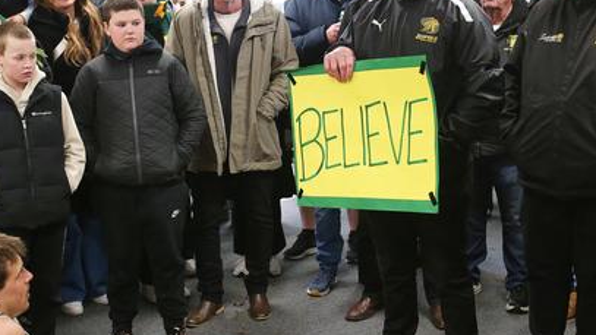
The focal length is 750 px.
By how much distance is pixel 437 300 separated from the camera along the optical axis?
143 inches

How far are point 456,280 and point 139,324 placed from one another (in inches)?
67.7

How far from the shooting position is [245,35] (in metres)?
3.54

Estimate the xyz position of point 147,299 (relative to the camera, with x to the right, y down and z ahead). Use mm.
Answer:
(-811, 706, 4059)

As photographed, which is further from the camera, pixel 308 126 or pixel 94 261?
pixel 94 261

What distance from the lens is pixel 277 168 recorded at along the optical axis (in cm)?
369

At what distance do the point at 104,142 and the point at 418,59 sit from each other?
1470 mm

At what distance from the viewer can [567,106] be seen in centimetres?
255

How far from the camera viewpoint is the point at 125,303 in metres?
3.40

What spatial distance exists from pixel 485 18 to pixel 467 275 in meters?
0.94

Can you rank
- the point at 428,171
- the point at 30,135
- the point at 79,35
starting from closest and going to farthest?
the point at 428,171, the point at 30,135, the point at 79,35

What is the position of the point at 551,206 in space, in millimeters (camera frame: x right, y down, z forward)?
(904, 140, 2715)

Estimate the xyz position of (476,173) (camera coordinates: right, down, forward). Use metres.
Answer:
(0.92, 0.03, 3.89)

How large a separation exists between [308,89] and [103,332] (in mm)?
1726

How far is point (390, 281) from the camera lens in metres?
2.92

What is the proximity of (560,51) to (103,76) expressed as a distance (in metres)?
1.85

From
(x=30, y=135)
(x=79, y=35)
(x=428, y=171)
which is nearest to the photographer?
(x=428, y=171)

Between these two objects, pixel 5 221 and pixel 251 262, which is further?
pixel 251 262

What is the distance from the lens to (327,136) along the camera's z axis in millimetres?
2792

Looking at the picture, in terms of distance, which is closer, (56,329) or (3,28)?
(3,28)

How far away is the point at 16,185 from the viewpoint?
3.01 m

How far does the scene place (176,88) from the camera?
3.29m

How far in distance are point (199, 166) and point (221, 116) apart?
27 cm
